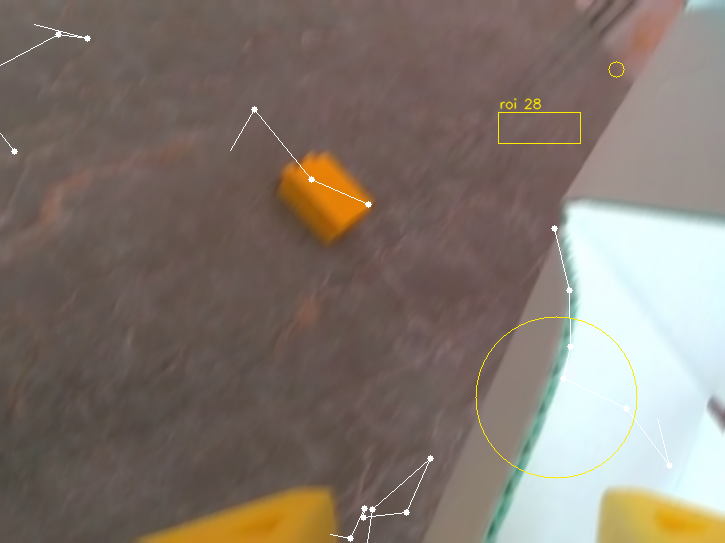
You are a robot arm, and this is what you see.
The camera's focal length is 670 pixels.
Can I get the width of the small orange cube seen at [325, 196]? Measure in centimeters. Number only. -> 4.4
